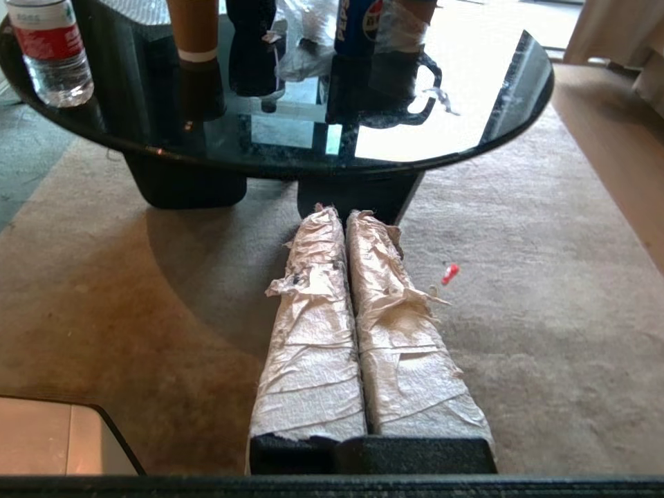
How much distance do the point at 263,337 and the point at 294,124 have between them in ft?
1.38

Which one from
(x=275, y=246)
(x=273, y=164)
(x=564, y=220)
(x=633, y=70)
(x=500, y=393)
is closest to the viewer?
(x=273, y=164)

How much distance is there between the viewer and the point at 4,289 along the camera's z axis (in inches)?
32.03

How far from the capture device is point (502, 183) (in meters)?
1.23

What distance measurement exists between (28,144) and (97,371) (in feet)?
2.47

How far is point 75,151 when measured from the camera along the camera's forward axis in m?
1.13

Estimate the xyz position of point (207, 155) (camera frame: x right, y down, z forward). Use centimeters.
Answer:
(-13.6, -10.1, 47.5)

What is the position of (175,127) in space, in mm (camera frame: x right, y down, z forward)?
(-183, -141, 506)

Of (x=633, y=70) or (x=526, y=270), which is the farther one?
(x=633, y=70)

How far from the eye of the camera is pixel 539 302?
3.105 ft

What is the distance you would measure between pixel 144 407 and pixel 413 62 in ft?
2.29

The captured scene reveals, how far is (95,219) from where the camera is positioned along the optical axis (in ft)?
3.18

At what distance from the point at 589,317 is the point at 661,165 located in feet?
2.46

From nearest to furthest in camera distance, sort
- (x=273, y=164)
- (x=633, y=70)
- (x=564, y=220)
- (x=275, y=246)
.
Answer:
(x=273, y=164)
(x=275, y=246)
(x=564, y=220)
(x=633, y=70)

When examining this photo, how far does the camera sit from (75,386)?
0.70 m

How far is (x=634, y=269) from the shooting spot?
105.3cm

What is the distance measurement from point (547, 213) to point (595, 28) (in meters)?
0.93

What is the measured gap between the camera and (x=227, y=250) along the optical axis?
0.95 meters

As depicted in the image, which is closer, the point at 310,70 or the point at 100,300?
the point at 310,70

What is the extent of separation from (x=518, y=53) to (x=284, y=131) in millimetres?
490

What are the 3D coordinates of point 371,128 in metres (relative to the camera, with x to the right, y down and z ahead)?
(0.047, -0.149, 0.556)

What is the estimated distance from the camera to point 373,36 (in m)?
0.68

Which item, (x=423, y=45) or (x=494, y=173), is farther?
(x=494, y=173)
